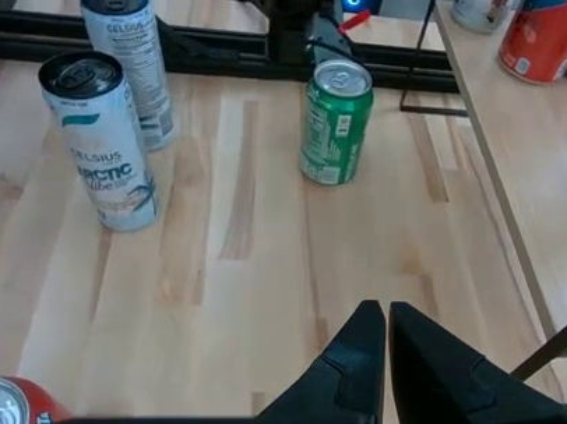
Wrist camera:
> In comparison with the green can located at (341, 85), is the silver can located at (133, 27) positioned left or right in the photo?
left
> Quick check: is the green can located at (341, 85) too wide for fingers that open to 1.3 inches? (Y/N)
Y
